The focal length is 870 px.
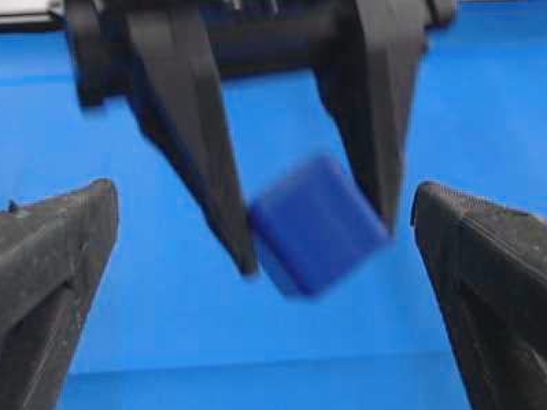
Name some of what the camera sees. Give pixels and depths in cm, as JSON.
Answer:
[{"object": "block", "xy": [318, 222], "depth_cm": 21.7}]

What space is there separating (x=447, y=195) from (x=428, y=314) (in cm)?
37.0

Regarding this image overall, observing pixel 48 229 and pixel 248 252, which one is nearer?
pixel 48 229

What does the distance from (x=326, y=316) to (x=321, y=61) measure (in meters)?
0.260

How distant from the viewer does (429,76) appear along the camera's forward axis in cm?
66.0

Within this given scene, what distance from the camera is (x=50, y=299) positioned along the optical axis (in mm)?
142

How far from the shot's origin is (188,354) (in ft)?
1.600

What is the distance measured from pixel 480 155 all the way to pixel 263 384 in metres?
0.232

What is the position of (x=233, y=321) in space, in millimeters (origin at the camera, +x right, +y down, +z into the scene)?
(-23, 67, 503)

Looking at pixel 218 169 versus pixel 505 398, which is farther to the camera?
pixel 218 169

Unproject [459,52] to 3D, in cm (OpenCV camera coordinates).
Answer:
(14.5, -11.9, 68.1)

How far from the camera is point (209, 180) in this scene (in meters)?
0.223

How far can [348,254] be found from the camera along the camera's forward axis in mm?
217

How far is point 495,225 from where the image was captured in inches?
5.12

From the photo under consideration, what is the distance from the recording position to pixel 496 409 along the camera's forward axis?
0.129m

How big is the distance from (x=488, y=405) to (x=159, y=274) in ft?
1.340

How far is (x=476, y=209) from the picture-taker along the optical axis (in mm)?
140
